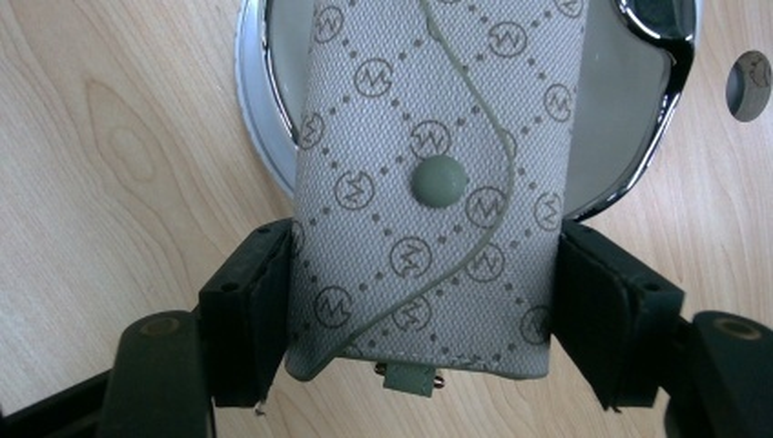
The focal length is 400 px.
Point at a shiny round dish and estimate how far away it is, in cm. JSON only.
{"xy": [639, 117], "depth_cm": 12.3}
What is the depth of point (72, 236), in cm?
16.4
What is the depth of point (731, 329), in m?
0.061
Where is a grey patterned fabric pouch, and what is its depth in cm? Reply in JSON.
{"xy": [429, 183], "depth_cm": 7.9}
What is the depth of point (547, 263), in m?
0.082
